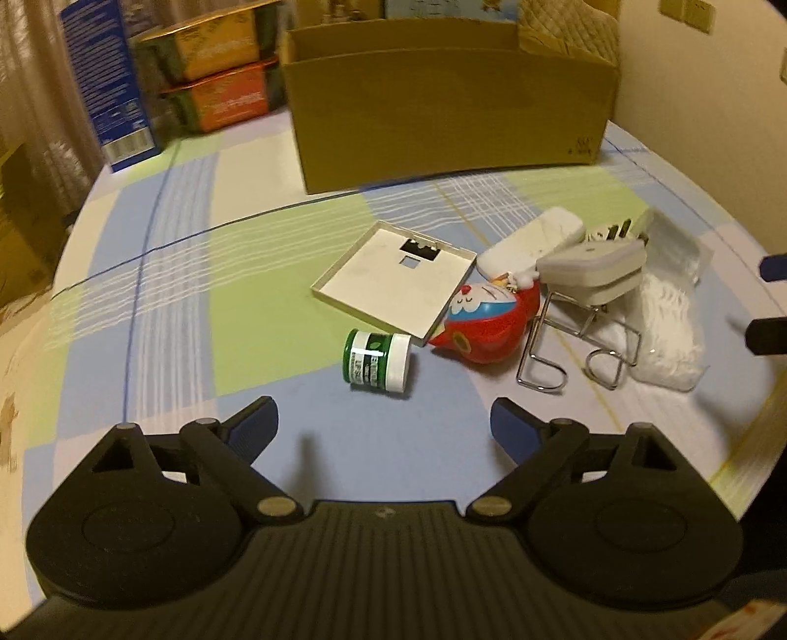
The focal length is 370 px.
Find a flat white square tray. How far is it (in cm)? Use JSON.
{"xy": [394, 278], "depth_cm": 25.9}
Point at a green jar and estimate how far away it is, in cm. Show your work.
Location: (377, 362)
Edge pixels: (342, 357), (408, 364)
Apparent size = sqrt((408 - 342)^2 + (364 - 357)^2) = 66 px
Real size: about 3.5 cm
Depth = focal length * real size / apparent size = 370 * 3.5 / 66 = 19.6 cm
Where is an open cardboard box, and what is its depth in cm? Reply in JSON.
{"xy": [448, 113], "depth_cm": 28.6}
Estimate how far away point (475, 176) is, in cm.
34.6
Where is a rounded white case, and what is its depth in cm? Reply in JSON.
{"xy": [531, 241], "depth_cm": 25.8}
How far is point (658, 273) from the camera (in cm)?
24.3
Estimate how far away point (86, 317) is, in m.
0.248
